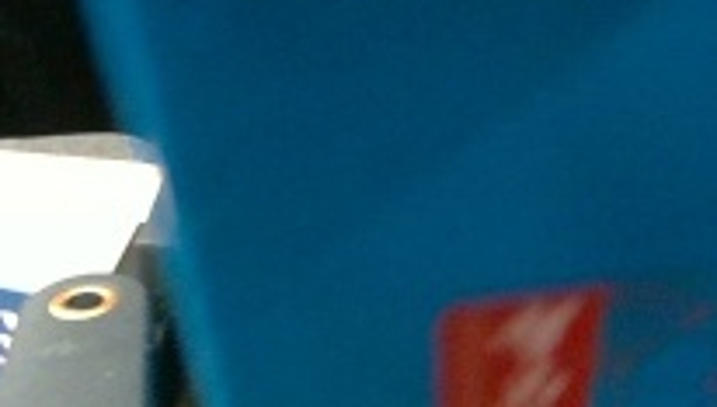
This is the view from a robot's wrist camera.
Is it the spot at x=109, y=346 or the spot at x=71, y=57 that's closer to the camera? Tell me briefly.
The spot at x=109, y=346, by the look of it.

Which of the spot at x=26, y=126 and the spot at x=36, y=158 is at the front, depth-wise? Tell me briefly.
It looks like the spot at x=36, y=158 is nearer.

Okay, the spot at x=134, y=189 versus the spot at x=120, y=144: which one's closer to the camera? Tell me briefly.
The spot at x=134, y=189 is nearer the lens.

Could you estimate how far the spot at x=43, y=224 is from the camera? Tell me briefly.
Roughly 55.6 cm.

